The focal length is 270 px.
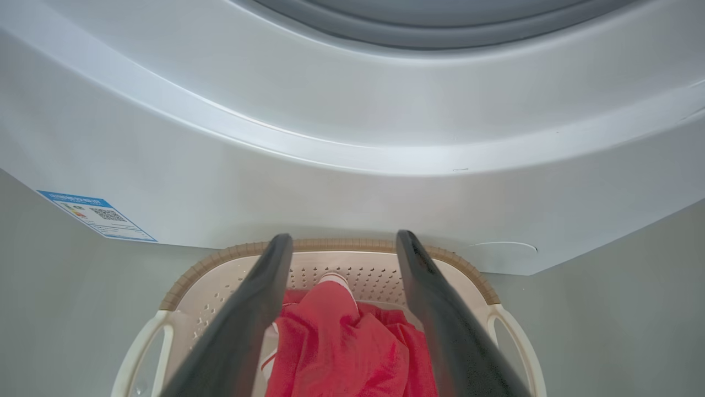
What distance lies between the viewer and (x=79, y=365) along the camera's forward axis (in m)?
0.264

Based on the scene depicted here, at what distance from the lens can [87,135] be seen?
152mm

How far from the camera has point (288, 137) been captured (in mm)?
168

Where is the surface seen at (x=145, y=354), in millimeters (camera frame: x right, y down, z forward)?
(-148, 117, 186)

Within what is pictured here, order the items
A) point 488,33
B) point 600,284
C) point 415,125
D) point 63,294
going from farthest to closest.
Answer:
point 600,284
point 63,294
point 415,125
point 488,33

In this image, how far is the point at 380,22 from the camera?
115mm

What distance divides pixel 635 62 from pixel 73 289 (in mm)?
530

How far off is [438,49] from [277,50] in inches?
3.05

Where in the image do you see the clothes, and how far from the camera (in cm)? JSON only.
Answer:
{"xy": [341, 342], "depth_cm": 17.9}

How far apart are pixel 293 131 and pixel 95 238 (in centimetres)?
34.3

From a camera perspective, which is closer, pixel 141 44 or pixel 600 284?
pixel 141 44

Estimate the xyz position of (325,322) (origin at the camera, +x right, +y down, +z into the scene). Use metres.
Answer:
(-0.018, 0.092, 0.187)

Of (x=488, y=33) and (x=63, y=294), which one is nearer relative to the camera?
(x=488, y=33)

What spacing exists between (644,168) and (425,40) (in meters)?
0.180

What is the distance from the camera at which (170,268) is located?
0.328m

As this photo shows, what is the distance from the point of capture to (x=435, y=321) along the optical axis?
6.8 cm

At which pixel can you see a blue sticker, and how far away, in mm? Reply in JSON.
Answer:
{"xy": [96, 215], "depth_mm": 248}

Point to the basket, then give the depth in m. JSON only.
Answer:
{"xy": [168, 328], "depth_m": 0.193}

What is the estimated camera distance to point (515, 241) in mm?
279

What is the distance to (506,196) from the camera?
0.668 feet
